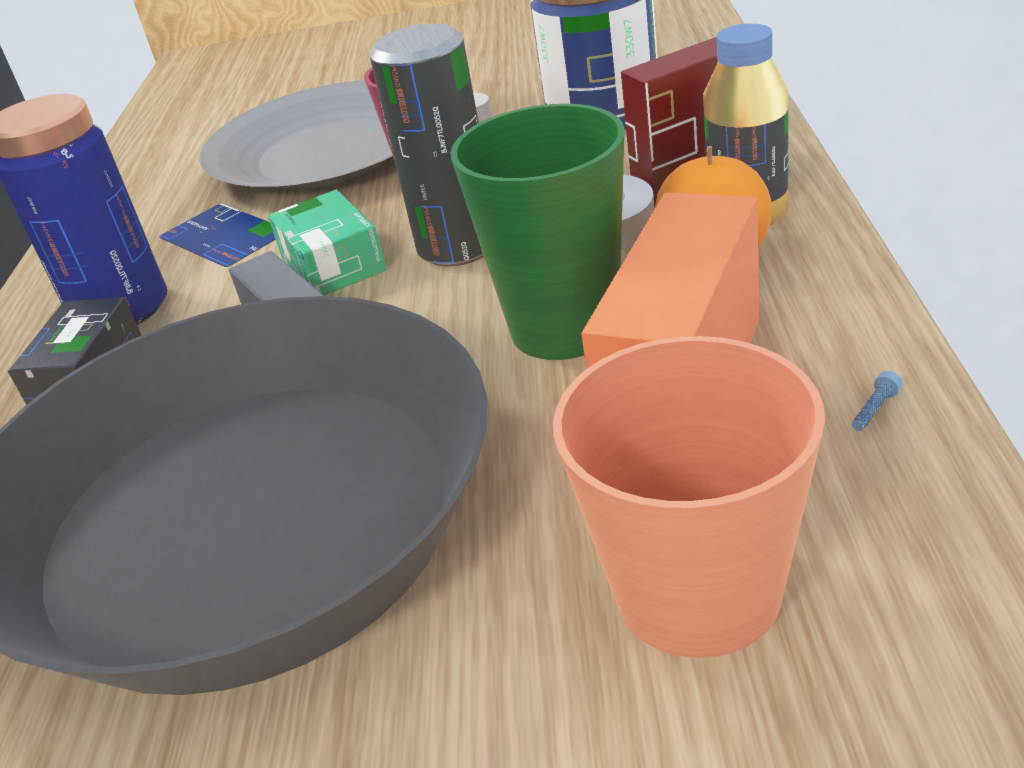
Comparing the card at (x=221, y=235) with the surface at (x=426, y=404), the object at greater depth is the card at (x=221, y=235).
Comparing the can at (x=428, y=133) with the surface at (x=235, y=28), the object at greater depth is the surface at (x=235, y=28).
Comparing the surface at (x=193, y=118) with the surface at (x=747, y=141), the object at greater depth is the surface at (x=193, y=118).
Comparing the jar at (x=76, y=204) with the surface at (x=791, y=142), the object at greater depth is the surface at (x=791, y=142).
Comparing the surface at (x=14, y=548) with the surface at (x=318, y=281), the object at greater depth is the surface at (x=318, y=281).
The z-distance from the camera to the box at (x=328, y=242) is 0.62 meters.
